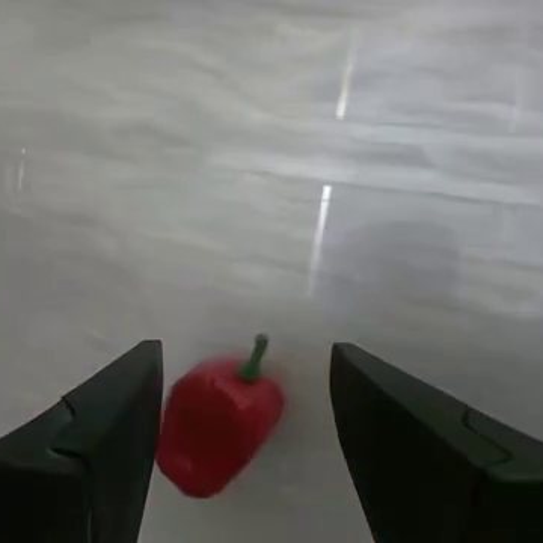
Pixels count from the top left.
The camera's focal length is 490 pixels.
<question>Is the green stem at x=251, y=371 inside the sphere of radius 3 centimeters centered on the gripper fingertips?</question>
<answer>Yes.</answer>
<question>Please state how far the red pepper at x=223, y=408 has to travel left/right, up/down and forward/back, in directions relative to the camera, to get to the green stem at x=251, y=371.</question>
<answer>0.7 centimeters to the right, 0.7 centimeters up and 0.8 centimeters forward.</answer>
